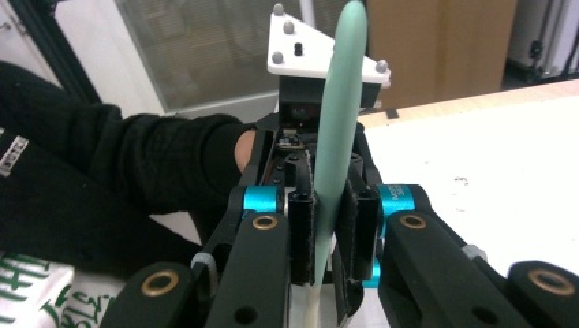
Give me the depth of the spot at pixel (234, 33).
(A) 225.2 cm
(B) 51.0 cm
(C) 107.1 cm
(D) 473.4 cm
A
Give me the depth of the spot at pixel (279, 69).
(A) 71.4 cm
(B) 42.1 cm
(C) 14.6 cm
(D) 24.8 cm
C
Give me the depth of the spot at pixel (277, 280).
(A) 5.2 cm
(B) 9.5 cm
A
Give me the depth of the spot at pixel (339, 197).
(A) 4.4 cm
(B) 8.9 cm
B
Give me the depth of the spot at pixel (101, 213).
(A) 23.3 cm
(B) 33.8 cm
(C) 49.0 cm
B
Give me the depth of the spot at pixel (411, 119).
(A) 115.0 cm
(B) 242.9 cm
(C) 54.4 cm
C
